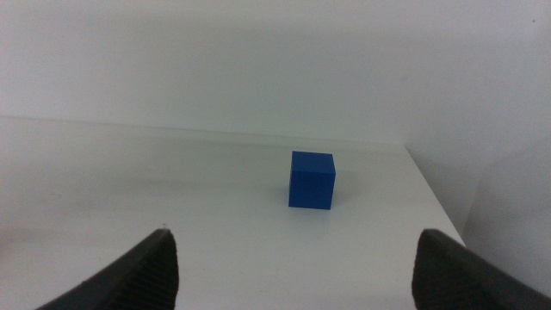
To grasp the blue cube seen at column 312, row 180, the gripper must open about 5 centimetres.
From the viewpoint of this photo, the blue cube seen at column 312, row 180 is 44 centimetres away.
